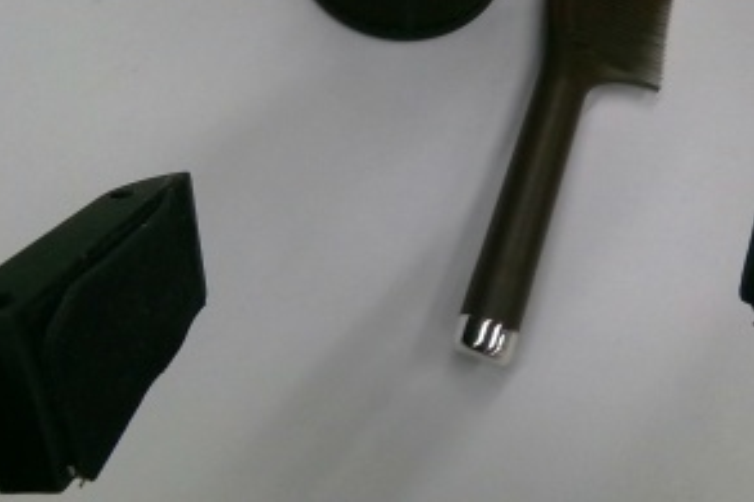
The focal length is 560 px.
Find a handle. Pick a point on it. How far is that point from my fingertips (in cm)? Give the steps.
Where the fingertips would meet: at (487, 203), depth: about 11.2 cm
Handle: at (492, 312), depth: about 16.4 cm
Ahead = object depth - fingertip depth = 16.4 - 11.2 = 5.2 cm
Right of the fingertips: about 0.6 cm
Down from the fingertips: about 3.3 cm
Distance = sqrt(ahead^2 + right^2 + down^2) = sqrt(5.2^2 + 0.6^2 + 3.3^2) = 6.2 cm
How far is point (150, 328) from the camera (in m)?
0.076
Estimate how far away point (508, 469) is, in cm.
17.1
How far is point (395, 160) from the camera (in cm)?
19.7
